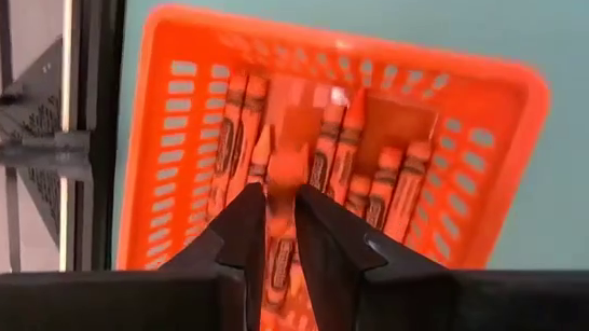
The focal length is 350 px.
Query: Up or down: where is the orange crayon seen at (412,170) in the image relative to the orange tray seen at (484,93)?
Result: down
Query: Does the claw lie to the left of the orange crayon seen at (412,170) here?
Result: yes
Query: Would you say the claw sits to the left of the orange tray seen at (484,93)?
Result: yes
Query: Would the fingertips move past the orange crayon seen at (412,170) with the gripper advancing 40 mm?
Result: yes
